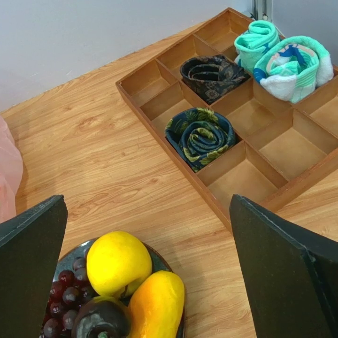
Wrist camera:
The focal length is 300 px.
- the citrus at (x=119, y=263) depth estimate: 13.4 in.
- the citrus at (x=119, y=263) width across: 3.0 in.
